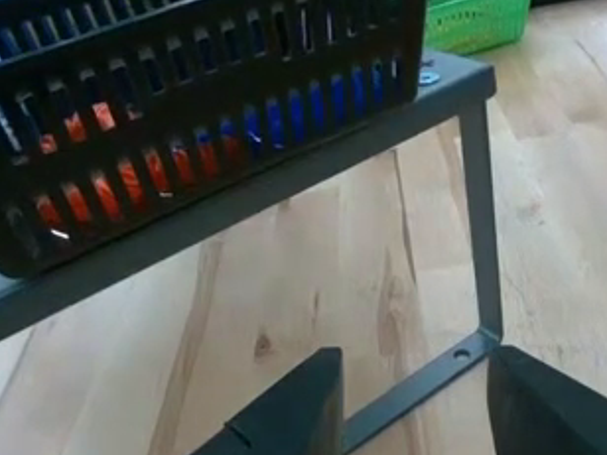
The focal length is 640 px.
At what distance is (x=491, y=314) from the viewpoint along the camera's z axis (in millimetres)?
280

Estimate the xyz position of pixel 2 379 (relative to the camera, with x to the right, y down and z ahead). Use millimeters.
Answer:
(-161, 83, 355)

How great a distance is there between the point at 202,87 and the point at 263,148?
26mm

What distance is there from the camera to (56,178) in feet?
0.515

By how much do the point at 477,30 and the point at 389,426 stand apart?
17.53 inches

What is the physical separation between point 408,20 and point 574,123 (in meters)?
0.309

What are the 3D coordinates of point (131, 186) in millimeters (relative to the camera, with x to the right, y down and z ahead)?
(-44, -10, 170)

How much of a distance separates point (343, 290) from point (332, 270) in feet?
0.066

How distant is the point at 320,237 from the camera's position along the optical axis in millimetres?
396

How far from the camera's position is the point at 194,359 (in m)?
0.331

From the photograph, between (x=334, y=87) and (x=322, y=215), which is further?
(x=322, y=215)

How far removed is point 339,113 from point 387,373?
142mm

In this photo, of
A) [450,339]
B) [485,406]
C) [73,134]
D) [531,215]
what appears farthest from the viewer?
[531,215]

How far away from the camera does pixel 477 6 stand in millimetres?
581

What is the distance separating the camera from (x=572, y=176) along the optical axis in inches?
15.31

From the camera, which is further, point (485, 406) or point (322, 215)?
point (322, 215)

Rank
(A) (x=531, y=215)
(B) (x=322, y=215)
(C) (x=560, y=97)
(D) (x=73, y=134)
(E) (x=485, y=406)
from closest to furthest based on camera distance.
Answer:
(D) (x=73, y=134), (E) (x=485, y=406), (A) (x=531, y=215), (B) (x=322, y=215), (C) (x=560, y=97)

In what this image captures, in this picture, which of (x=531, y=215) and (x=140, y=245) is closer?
(x=140, y=245)

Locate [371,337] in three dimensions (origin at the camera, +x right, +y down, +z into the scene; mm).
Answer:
(34, 54, 309)

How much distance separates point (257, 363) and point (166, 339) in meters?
0.060

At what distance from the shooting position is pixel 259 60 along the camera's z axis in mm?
170

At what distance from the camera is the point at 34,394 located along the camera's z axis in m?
0.340

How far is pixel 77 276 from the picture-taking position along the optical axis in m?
0.173
